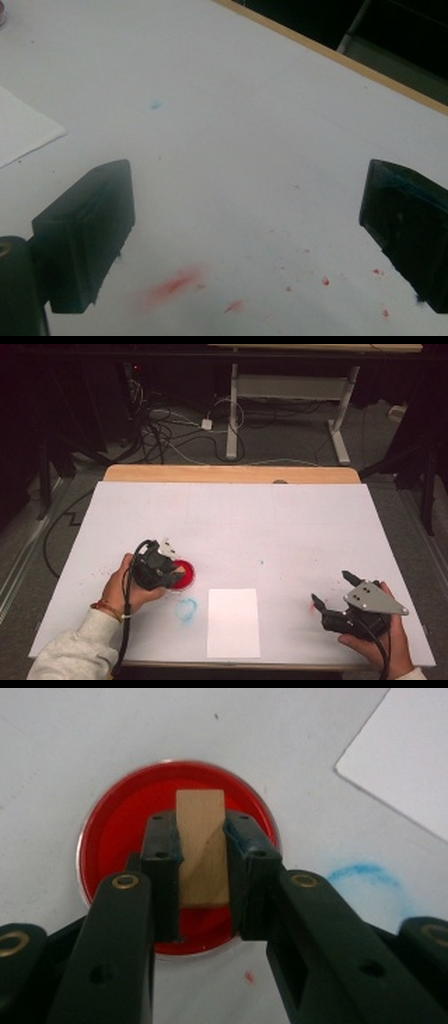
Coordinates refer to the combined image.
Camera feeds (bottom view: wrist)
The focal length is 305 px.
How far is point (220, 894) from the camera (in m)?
0.101
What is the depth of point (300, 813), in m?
0.132
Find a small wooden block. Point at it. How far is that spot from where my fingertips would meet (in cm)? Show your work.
Where the fingertips would meet: pixel (195, 843), depth ≈ 10.8 cm
Small wooden block: pixel (201, 831), depth ≈ 10.2 cm
Ahead = object depth − fingertip depth = 10.2 − 10.8 = -0.6 cm
Right of the fingertips ≈ 0.2 cm
Down from the fingertips ≈ -0.4 cm
Distance = √(ahead² + right² + down²) = √((-0.6)² + 0.2² + (-0.4)²) = 0.7 cm
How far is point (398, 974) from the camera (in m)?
0.051
